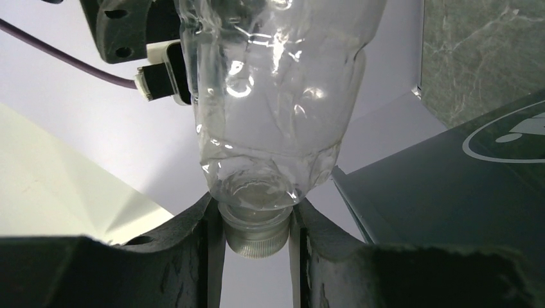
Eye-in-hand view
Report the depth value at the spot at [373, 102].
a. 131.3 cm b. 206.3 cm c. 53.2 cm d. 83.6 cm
d. 83.6 cm
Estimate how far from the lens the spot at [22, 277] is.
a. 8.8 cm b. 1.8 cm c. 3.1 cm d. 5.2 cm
c. 3.1 cm
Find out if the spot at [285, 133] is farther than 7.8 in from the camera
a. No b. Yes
a. No
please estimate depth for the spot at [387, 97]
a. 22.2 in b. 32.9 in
b. 32.9 in
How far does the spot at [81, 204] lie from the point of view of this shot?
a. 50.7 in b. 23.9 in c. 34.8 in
c. 34.8 in
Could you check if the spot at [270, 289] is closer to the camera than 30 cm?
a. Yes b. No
b. No
